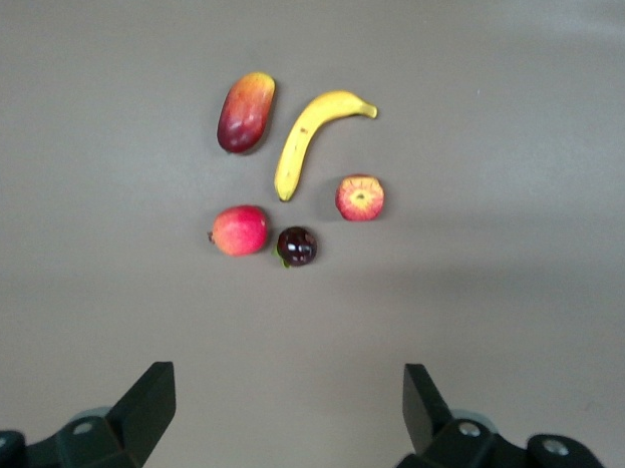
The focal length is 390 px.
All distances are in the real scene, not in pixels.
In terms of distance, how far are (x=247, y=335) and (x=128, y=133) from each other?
370 mm

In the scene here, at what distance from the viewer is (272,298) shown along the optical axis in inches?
24.60

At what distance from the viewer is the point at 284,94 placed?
1.926ft

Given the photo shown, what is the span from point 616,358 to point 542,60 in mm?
474

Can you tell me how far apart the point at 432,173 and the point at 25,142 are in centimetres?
64.1

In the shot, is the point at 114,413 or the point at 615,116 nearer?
the point at 114,413

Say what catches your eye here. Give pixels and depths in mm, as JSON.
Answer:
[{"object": "mango", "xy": [247, 112], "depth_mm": 542}, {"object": "dark fruit", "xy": [296, 245], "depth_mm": 559}, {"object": "apple", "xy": [360, 197], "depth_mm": 536}, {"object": "red fruit", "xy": [240, 229], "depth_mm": 546}, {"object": "banana", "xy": [304, 142], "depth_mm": 559}]

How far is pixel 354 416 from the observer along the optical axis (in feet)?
2.104

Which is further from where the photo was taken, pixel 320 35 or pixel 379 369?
pixel 379 369

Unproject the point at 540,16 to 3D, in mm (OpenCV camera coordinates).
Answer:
(327, -313, 556)

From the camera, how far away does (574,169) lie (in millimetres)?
576

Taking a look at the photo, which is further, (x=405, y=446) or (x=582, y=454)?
(x=405, y=446)

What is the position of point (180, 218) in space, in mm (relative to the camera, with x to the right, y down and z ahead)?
(-210, -24, 618)

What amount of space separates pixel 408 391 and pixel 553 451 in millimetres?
56

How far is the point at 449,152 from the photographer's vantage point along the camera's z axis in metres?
0.583

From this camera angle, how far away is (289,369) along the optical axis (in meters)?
0.637

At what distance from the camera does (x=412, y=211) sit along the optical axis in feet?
1.958

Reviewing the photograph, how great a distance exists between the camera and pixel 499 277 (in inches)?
23.65
